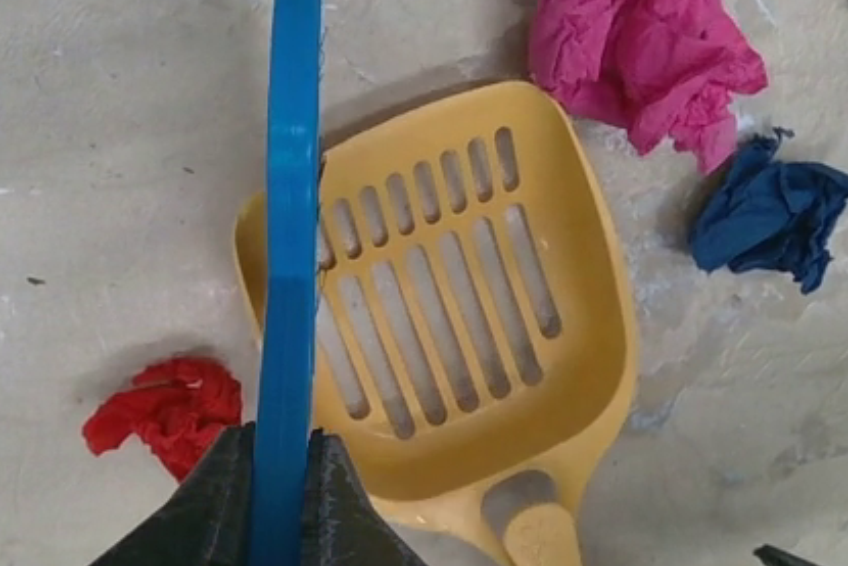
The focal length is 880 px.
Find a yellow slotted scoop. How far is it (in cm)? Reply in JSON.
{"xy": [477, 313], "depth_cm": 26.8}
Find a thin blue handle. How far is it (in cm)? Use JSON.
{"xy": [270, 564], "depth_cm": 10.2}
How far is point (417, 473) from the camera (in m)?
0.27
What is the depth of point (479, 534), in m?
0.25
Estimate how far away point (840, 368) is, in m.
0.32
